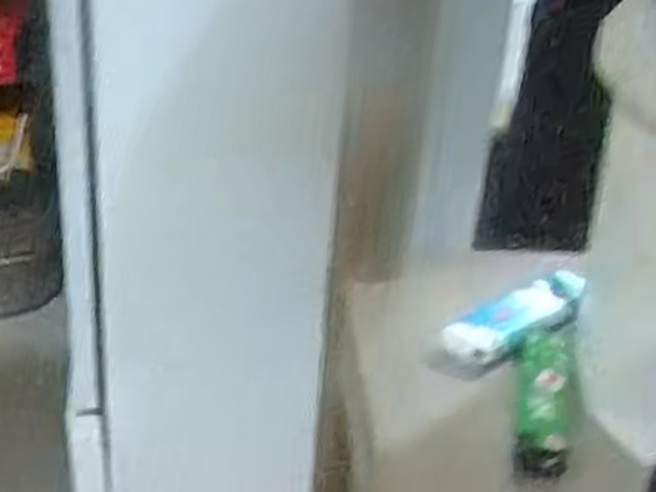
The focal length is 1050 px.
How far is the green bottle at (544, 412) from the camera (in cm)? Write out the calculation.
Opposite edges: (545, 329), (540, 479)
True size ≈ 5.8 cm
Size in the image = sqrt((545 - 540)^2 + (479 - 329)^2) = 150 px
Depth = focal length * true size / size in the image = 1050 * 5.8 / 150 = 40.6 cm
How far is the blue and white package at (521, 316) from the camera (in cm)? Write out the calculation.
Opposite edges: (449, 356), (584, 277)
True size ≈ 6.7 cm
Size in the image = sqrt((584 - 449)^2 + (356 - 277)^2) = 156 px
Depth = focal length * true size / size in the image = 1050 * 6.7 / 156 = 45.1 cm
